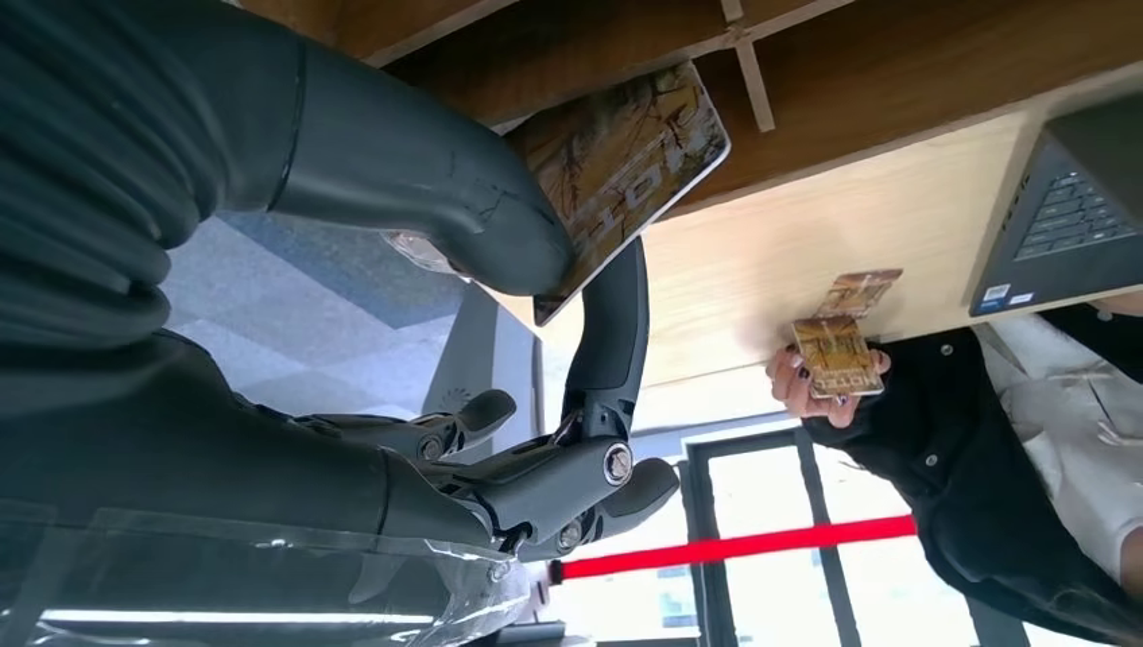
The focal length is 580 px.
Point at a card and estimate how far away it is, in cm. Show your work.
Position in the image: (830, 343)
Opposite edges: (805, 366), (867, 348)
Apparent size = sqrt((867 - 805)**2 + (366 - 348)**2) = 65 px
Actual size ~ 5.7 cm
Depth = focal length * actual size / apparent size = 580 * 5.7 / 65 = 50.9 cm
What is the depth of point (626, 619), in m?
3.329
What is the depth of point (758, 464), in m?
3.432
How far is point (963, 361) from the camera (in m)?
0.663
